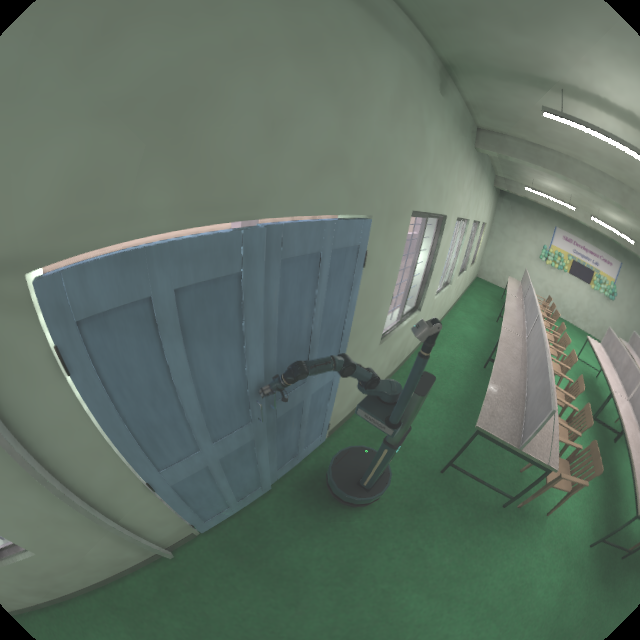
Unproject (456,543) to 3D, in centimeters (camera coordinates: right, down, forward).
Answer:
(114.6, 187.6, 136.5)

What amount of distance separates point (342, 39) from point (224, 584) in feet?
10.119

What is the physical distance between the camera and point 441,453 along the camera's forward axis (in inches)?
87.43

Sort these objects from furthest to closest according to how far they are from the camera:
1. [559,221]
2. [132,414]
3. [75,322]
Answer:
[559,221] → [132,414] → [75,322]

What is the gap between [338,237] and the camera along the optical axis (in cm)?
114.1

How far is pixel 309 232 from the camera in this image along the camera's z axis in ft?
3.235

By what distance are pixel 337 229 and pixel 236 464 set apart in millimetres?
1370

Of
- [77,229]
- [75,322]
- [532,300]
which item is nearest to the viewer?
[77,229]

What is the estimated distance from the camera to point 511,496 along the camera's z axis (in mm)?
1529

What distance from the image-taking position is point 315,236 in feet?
3.356

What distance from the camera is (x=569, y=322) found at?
6.134 metres

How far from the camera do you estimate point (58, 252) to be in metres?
0.362

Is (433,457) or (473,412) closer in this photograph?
(433,457)

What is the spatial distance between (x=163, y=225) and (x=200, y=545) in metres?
2.094

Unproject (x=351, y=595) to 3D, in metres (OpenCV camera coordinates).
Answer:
(0.221, 1.936, 1.054)

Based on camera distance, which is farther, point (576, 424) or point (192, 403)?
point (576, 424)

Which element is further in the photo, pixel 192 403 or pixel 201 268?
pixel 192 403

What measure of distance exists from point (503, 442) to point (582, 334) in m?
8.403

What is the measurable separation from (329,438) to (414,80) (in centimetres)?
296.8

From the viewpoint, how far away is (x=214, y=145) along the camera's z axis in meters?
0.555

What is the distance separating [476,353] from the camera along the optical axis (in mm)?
3899

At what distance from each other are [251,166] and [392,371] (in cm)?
294.6

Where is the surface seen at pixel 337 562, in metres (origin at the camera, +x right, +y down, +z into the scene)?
(0.128, 1.779, 1.296)
